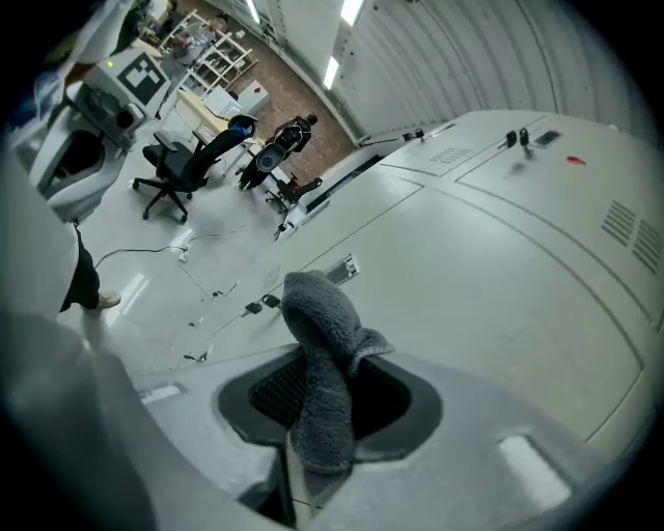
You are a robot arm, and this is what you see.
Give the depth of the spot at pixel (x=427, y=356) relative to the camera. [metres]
Close to 0.086 metres.
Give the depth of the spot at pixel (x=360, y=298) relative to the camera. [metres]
Close to 0.153 metres.
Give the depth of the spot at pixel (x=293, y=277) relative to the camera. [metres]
Close to 0.101 metres.
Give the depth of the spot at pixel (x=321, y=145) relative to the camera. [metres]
Close to 3.753 metres.
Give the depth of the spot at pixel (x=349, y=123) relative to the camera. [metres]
Close to 3.514 metres.
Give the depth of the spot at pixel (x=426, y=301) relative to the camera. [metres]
Close to 0.110 metres.
